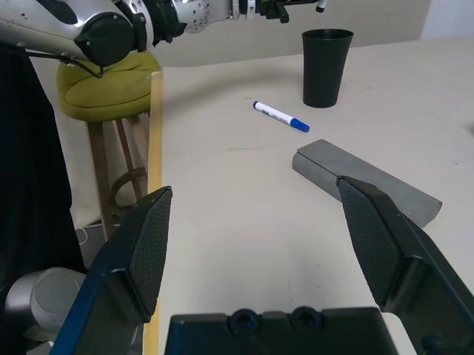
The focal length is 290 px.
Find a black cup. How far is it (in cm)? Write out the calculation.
Location: (324, 46)
Edge pixels: (328, 29), (328, 106)
Size in pixels = 106 - 29 = 77 px
Real size ≈ 13.2 cm
Depth = focal length · real size / size in pixels = 290 · 13.2 / 77 = 49.7 cm
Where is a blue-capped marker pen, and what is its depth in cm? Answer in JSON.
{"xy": [259, 106], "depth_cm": 52.8}
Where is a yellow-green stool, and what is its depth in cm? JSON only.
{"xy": [117, 96], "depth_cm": 85.1}
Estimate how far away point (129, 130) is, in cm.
114.2
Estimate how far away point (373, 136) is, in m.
0.438
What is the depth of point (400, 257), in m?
0.079
